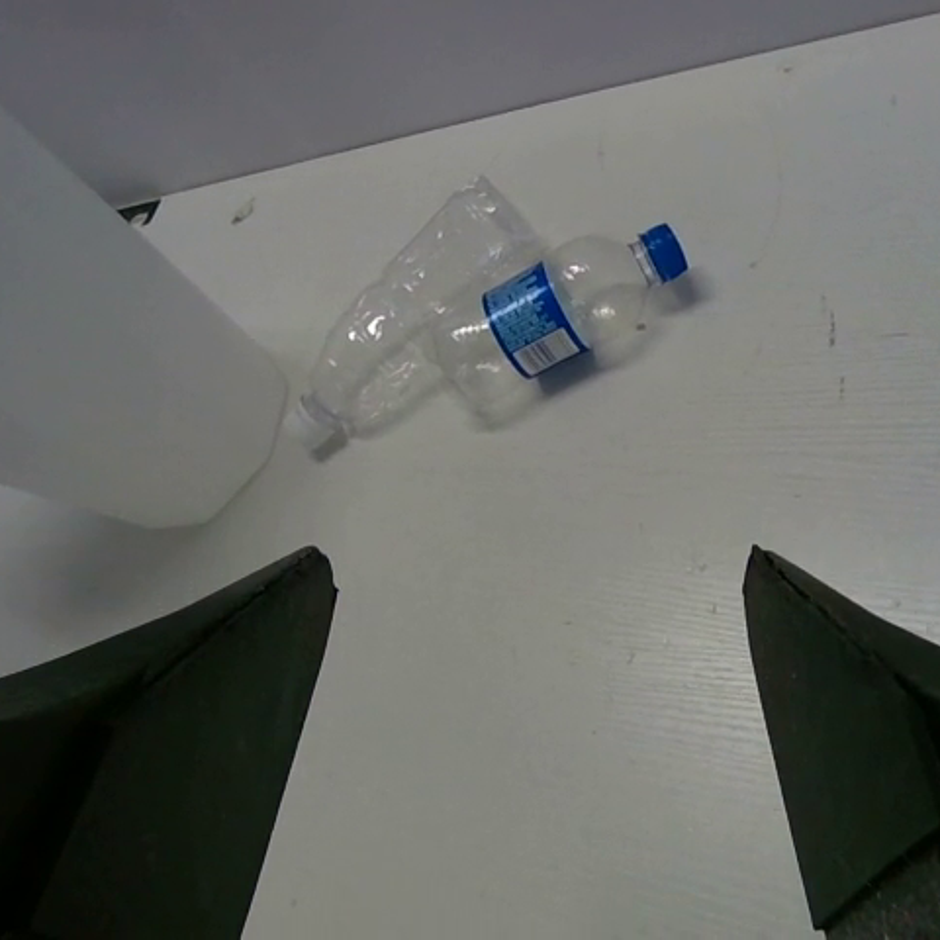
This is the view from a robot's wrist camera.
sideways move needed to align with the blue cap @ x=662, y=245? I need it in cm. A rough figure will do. 6cm to the right
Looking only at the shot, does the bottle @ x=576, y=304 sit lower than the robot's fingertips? no
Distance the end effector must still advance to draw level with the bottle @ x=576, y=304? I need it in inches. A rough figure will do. ~11in
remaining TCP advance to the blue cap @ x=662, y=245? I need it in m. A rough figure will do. ~0.29m
